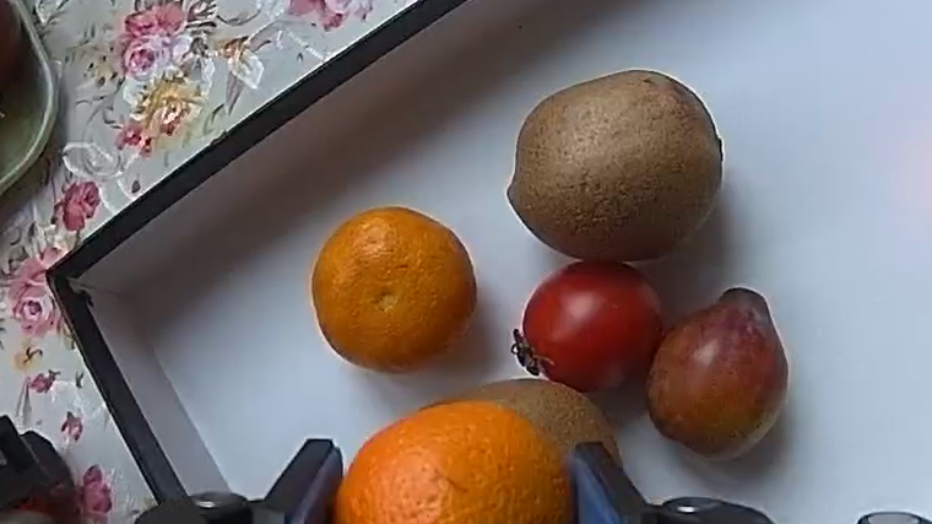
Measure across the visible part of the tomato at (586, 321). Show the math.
True size ≈ 3.4 cm
Edge pixels: (530, 297), (653, 350)
Size in pixels = √((653 − 530)² + (350 − 297)²) = 134 px
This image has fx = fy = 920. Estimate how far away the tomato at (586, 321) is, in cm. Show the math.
Depth = focal length × true size ÷ size in pixels = 920 × 3.4 ÷ 134 = 23.3 cm
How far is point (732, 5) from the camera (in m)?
0.265
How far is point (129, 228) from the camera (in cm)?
24.3
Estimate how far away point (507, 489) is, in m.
0.121
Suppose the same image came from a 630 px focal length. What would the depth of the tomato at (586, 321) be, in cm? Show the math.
Depth = focal length × true size ÷ size in pixels = 630 × 3.4 ÷ 134 = 16.0 cm
